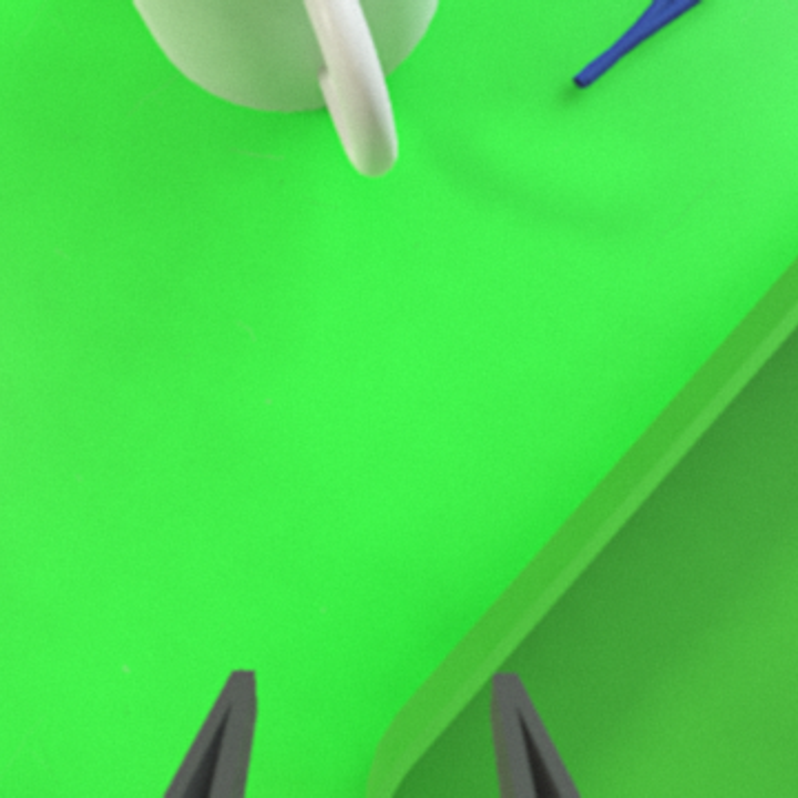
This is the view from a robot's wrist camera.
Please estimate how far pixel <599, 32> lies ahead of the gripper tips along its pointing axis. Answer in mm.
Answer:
151 mm.
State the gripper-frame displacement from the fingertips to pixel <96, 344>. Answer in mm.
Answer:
Left: 76 mm; up: 15 mm; forward: 111 mm.
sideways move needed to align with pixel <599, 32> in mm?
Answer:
Right: 60 mm.
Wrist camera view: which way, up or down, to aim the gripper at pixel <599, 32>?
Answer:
Up.
